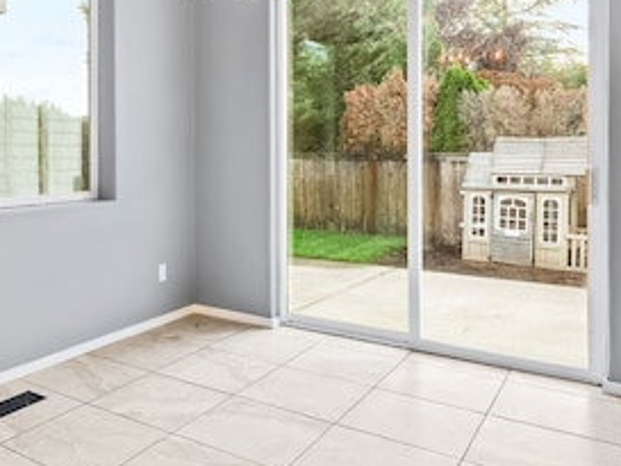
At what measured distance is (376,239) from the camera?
4157mm

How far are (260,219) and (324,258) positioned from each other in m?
0.49

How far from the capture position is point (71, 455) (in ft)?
8.03

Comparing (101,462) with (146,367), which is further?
(146,367)

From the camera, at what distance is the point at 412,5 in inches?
151

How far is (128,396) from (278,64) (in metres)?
2.36

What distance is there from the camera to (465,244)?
3.96 meters

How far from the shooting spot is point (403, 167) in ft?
13.1

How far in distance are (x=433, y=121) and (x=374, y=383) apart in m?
1.53

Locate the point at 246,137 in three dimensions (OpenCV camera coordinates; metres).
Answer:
(-0.46, -0.67, 4.31)

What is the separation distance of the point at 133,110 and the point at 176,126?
1.51ft

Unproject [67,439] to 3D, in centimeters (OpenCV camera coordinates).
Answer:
(-103, 87, 257)

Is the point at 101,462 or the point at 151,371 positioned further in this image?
the point at 151,371

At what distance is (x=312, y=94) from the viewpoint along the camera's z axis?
417 cm

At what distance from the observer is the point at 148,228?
161 inches

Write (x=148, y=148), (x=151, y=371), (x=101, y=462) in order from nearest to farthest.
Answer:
(x=101, y=462) → (x=151, y=371) → (x=148, y=148)

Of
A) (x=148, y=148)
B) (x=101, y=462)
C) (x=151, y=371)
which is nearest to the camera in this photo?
(x=101, y=462)

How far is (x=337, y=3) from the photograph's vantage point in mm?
4053

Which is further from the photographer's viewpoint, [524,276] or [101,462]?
[524,276]

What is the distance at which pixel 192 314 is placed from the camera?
453 cm

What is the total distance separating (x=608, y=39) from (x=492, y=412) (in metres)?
1.90

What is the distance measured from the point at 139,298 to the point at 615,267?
8.64ft

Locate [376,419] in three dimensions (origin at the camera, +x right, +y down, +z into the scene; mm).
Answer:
(253, 820, 3059)
